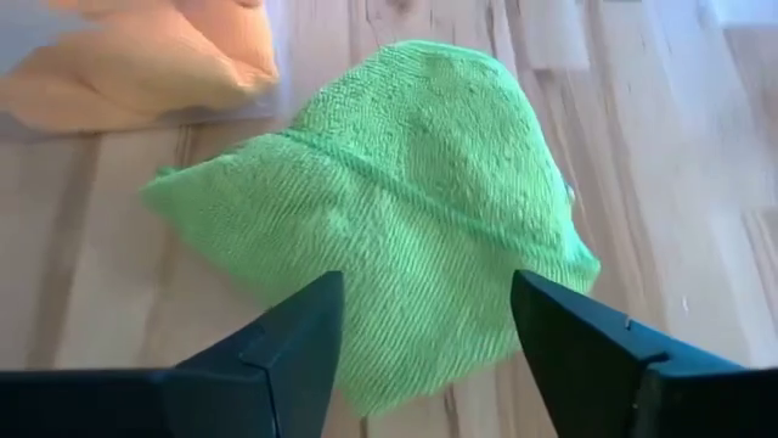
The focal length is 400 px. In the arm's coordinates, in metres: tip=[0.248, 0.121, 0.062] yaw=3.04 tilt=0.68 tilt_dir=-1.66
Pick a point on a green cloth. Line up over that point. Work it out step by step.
Green cloth: at (406, 192)
Going straight down, the gripper lands at: (426, 300)
Error right in the image ≈ -0.007 m
Error up in the image ≈ 0.039 m
Image right, in the arm's axes = (cos(yaw), sin(yaw)) = (cos(3.04), sin(3.04)) = (-0.995, 0.101)
Image up, in the arm's axes = (-sin(yaw), cos(yaw)) = (-0.101, -0.995)
Move = error right × image right + error up × image up = -0.007 × (-0.995, 0.101) + 0.039 × (-0.101, -0.995) = (0.003, -0.040) m
New position = tip + move = (0.248, 0.121) + (0.003, -0.040) = (0.251, 0.081) m
Distance to move = √(0.003² + (-0.040)²) = 0.040 m
Lined up already (within 0.02 m)? 0.040 ≥ 0.02, so no
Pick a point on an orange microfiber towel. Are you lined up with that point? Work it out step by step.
Orange microfiber towel: at (172, 55)
Going straight down, the gripper lands at: (426, 300)
Error right in the image ≈ -0.102 m
Error up in the image ≈ 0.097 m
Image right, in the arm's axes = (cos(yaw), sin(yaw)) = (cos(3.04), sin(3.04)) = (-0.995, 0.101)
Image up, in the arm's axes = (-sin(yaw), cos(yaw)) = (-0.101, -0.995)
Move = error right × image right + error up × image up = -0.102 × (-0.995, 0.101) + 0.097 × (-0.101, -0.995) = (0.092, -0.107) m
New position = tip + move = (0.248, 0.121) + (0.092, -0.107) = (0.340, 0.014) m
Distance to move = √(0.092² + (-0.107)²) = 0.141 m
Lined up (within 0.02 m)? 0.141 ≥ 0.02, so no
